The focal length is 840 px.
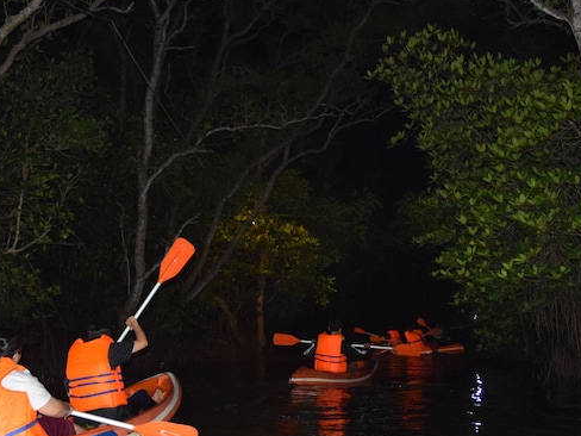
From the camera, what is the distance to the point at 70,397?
25.3 ft

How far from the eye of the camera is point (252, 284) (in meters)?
21.5

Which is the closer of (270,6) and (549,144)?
(549,144)

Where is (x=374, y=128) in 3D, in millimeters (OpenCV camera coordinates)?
(3502, -3772, 35973)

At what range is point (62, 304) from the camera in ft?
50.9

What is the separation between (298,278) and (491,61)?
37.7 ft

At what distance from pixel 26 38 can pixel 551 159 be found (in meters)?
6.78

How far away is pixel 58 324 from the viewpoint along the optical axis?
15347 millimetres

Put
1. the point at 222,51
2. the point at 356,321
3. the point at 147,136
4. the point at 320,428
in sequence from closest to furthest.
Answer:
the point at 320,428
the point at 147,136
the point at 222,51
the point at 356,321

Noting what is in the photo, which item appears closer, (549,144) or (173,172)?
(549,144)

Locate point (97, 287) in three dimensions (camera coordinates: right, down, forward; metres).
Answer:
(-3.80, 1.37, 16.25)

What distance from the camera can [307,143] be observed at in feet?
93.7

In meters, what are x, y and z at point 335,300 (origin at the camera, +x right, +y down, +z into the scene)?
(1.64, 3.06, 31.22)

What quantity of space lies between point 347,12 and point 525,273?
1374 centimetres

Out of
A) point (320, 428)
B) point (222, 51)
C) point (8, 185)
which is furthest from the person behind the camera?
point (222, 51)

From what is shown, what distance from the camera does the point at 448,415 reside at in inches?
406

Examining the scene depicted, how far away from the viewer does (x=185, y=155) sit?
16.3m

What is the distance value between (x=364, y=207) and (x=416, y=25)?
18.7ft

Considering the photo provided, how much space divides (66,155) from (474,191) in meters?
5.82

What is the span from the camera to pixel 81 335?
49.8ft

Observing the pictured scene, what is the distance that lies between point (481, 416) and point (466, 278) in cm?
196

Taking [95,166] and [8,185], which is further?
[95,166]

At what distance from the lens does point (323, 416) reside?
1007 cm
